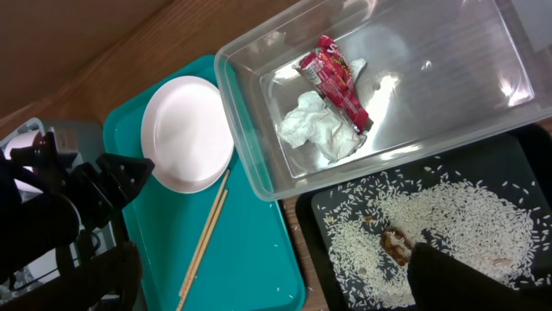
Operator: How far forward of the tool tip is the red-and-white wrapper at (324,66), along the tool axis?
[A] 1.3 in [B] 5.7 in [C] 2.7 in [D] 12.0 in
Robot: [D] 12.0 in
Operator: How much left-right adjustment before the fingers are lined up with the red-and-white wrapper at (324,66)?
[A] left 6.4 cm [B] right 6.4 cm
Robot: [B] right 6.4 cm
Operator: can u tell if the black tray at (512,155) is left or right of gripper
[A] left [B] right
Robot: [B] right
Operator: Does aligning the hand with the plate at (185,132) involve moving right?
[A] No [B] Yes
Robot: [A] No
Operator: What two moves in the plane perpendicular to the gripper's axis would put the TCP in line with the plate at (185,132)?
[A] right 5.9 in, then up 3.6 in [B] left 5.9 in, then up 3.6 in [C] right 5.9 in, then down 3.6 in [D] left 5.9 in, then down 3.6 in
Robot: [D] left 5.9 in, then down 3.6 in
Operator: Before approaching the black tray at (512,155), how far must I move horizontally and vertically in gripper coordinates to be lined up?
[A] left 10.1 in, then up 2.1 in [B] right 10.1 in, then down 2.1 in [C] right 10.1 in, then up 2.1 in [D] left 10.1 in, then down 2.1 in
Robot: [B] right 10.1 in, then down 2.1 in
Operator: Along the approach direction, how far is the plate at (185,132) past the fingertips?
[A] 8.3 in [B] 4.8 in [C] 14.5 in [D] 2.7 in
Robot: [C] 14.5 in
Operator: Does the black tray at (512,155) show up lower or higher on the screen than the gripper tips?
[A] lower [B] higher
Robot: [B] higher
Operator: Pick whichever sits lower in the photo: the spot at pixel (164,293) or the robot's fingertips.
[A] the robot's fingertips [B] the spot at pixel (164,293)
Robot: [B] the spot at pixel (164,293)
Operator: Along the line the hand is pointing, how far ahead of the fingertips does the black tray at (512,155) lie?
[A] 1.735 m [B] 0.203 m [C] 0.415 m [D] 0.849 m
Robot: [B] 0.203 m
